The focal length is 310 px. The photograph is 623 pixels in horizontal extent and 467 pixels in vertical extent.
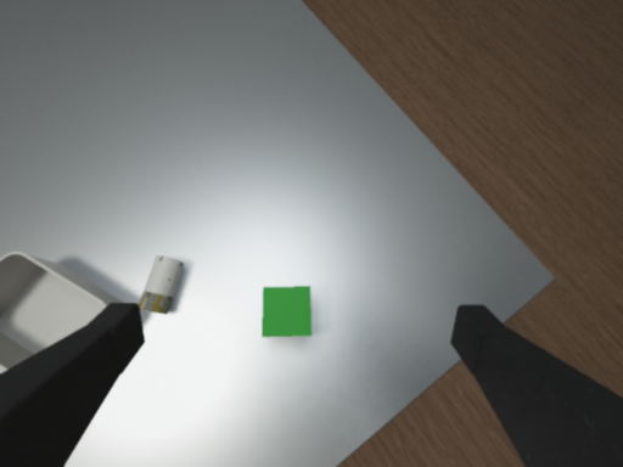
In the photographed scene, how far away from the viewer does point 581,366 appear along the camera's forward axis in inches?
43.13

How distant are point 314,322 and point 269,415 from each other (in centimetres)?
8.7

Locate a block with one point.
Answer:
(286, 311)

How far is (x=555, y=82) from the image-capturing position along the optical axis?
151.4 cm

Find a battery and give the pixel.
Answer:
(161, 285)

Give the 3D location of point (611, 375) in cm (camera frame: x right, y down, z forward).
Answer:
(105.8, 50.0, 109.2)

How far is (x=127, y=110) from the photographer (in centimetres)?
36.3

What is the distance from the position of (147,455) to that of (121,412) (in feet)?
0.138

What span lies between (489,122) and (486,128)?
0.041 m

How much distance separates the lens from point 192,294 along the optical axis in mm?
300

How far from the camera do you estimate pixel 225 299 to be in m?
0.300

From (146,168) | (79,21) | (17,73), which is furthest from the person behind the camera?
(79,21)

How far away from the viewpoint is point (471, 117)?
1.419m

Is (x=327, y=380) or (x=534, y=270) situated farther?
(x=534, y=270)

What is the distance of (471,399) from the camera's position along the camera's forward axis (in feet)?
3.424

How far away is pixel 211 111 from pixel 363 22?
5.153ft

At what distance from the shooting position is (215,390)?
0.275 m

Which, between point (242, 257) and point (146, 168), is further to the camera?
point (146, 168)

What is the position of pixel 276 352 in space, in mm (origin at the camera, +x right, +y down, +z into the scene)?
(-32, 110, 287)

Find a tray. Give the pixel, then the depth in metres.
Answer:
(41, 305), 0.287 metres
